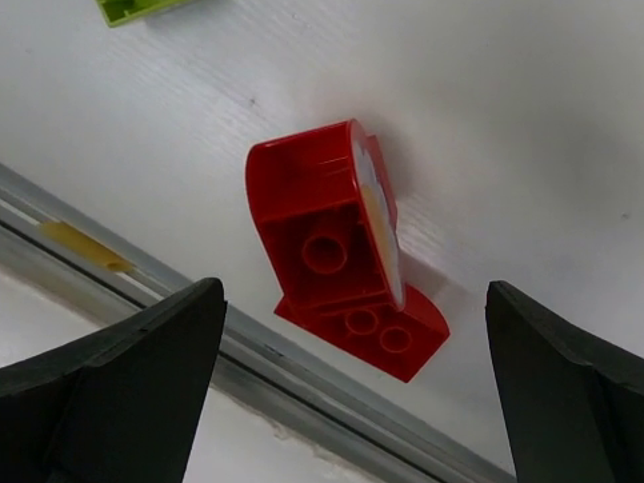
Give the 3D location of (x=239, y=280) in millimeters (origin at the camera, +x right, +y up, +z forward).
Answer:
(-36, -17, 235)

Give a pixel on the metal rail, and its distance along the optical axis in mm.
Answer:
(243, 356), 258 mm

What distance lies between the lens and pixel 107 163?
21.9 centimetres

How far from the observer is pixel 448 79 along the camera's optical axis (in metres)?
0.178

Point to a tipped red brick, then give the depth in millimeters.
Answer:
(322, 242), 157 millimeters

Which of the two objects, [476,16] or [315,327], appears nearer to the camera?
[476,16]

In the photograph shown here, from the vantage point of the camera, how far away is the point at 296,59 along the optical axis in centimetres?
18.5

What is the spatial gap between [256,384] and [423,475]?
0.336ft

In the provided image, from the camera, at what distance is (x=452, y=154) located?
191 millimetres

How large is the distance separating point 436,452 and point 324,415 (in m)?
0.061

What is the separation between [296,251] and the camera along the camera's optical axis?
0.514 ft

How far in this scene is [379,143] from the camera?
0.632 ft

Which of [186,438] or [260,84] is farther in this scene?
[260,84]

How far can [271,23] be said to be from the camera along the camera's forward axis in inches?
7.10

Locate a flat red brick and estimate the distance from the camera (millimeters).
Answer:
[380,332], 210 millimeters

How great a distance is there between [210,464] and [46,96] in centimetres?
19.9

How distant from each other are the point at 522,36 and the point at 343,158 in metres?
0.078

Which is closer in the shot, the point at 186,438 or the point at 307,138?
the point at 186,438

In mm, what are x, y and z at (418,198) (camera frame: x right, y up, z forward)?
(38, 17, 202)

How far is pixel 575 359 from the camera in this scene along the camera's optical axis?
0.085 metres
